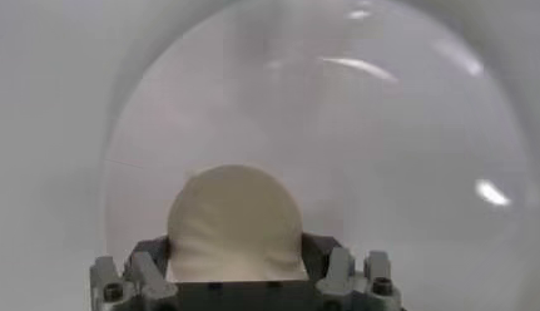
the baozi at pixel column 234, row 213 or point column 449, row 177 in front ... The baozi at pixel column 234, row 213
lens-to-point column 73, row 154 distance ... 30.8 cm
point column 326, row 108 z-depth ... 32.4 cm
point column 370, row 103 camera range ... 32.7 cm
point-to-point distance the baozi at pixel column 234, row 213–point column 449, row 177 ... 19.0 cm
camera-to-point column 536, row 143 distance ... 35.0 cm
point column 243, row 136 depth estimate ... 31.7 cm
